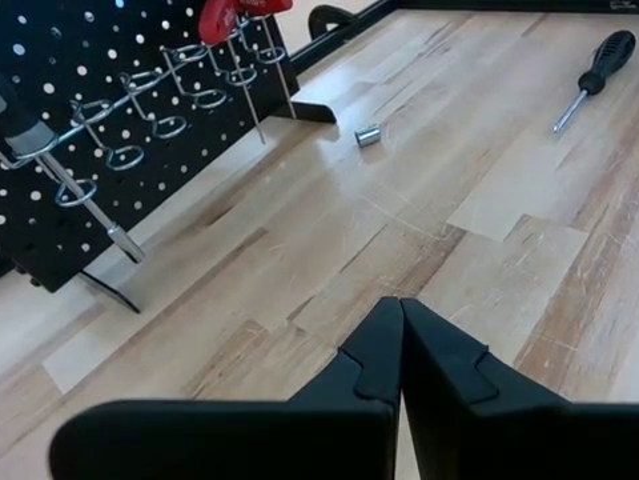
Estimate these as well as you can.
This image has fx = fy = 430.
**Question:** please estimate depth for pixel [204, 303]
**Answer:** 12.5 inches.

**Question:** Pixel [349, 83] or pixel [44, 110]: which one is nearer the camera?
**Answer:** Pixel [44, 110].

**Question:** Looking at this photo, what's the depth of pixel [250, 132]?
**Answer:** 19.3 inches.

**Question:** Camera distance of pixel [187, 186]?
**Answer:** 17.5 inches.

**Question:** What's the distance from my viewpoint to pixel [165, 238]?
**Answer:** 15.3 inches.

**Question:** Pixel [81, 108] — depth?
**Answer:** 12.4 inches.

